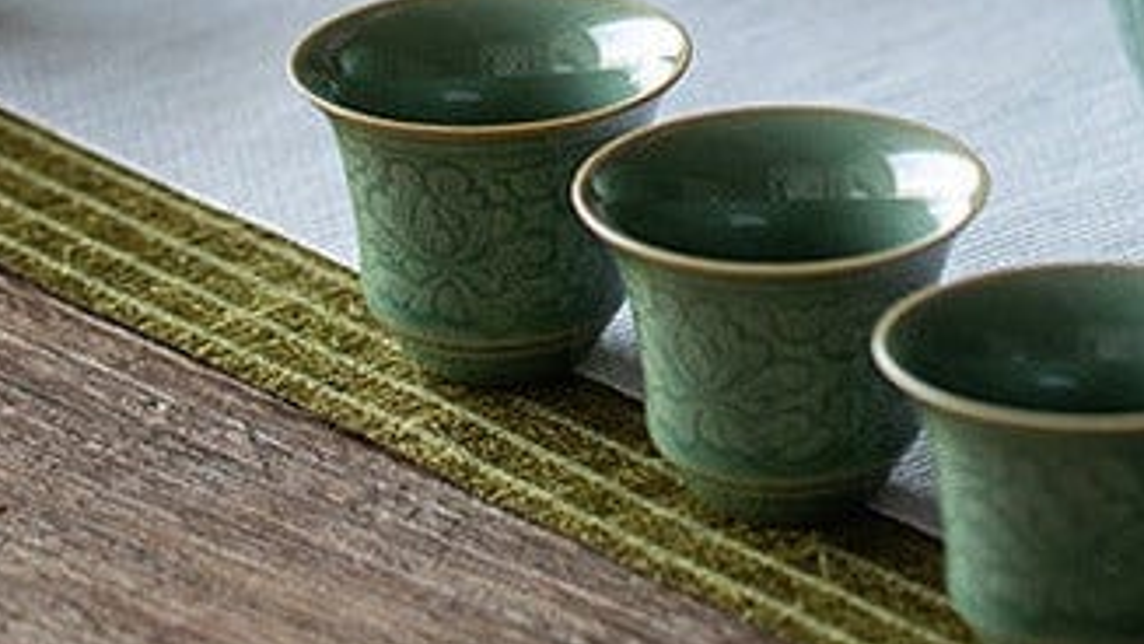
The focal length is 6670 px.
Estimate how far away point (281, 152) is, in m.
1.163
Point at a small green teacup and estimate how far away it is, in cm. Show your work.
Pixel: (774, 292)
Edges: (757, 523), (792, 106)
Apparent size = sqrt((792 - 757)^2 + (523 - 106)^2) = 418 px
Physical size: about 6.5 cm
Depth = focal length * physical size / apparent size = 6670 * 6.5 / 418 = 103.7 cm
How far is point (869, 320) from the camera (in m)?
1.030
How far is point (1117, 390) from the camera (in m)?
1.013
